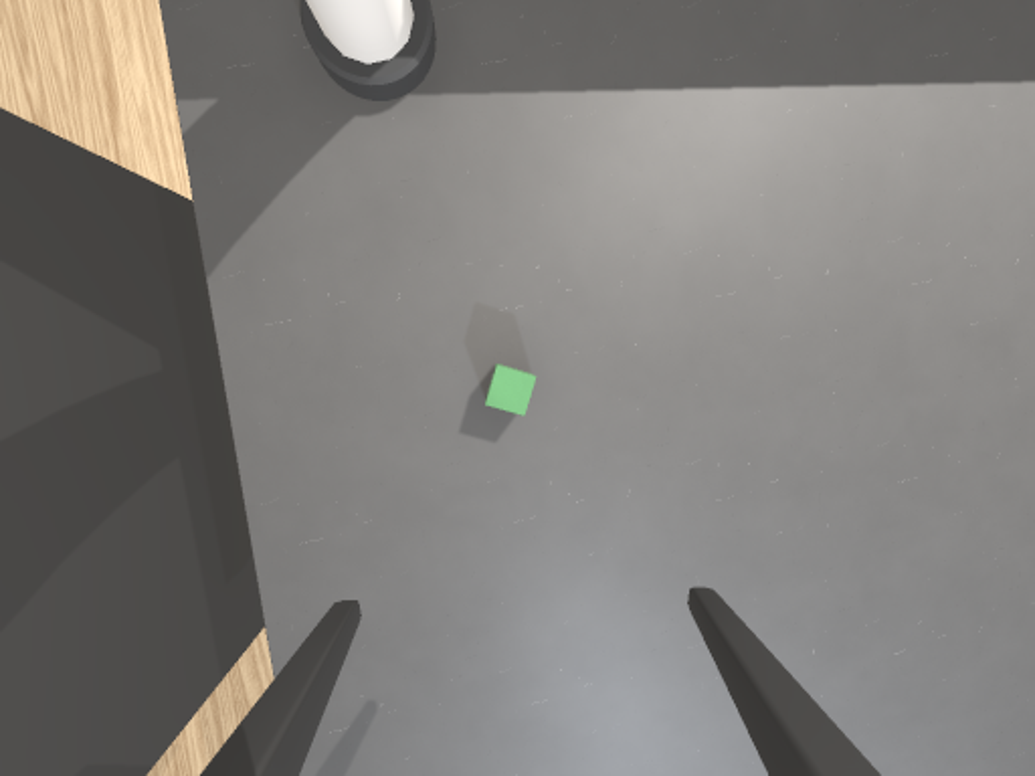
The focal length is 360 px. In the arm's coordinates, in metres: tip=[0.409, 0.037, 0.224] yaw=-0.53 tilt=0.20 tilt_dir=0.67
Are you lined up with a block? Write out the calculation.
Block: pixel (510, 389)
Going straight down, the gripper lands at: (501, 435)
Error right in the image ≈ 0.008 m
Error up in the image ≈ 0.044 m
Image right, in the arm's axes = (cos(yaw), sin(yaw)) = (cos(-0.53), sin(-0.53)) = (0.863, -0.506)
Image up, in the arm's axes = (-sin(yaw), cos(yaw)) = (0.506, 0.863)
Move = error right * image right + error up * image up = 0.008 * (0.863, -0.506) + 0.044 * (0.506, 0.863) = (0.029, 0.034) m
Goal = tip + move = (0.409, 0.037) + (0.029, 0.034) = (0.438, 0.071) m
Length of the move = sqrt(0.029^2 + 0.034^2) = 0.045 m
Lined up (within 0.02 m)? 0.045 >= 0.02, so no
